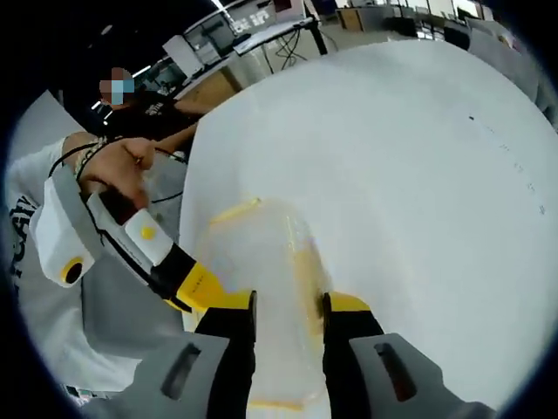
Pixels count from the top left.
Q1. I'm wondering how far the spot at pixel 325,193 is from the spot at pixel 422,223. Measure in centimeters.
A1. roughly 12.3 cm

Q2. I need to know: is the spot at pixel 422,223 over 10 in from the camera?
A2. no

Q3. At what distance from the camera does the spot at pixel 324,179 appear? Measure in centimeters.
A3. roughly 23.5 cm

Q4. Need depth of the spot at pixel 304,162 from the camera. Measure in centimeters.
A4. roughly 26.0 cm

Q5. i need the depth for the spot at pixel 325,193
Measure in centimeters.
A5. roughly 22.6 cm

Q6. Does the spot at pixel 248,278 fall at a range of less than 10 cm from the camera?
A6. no

